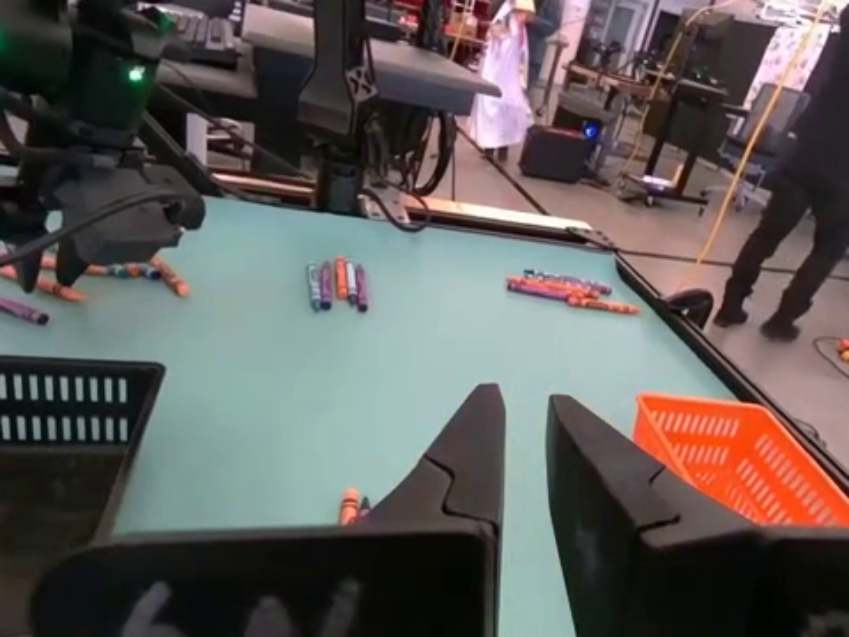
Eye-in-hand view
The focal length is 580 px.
**Left or right: which way does the orange bin at column 720, row 441 travel to reach the black bin at column 23, row 425 in this shot?**
Left

**Based on this camera view, which vertical direction (down or up) decreases the gripper's distance from the orange bin at column 720, row 441?**
Down

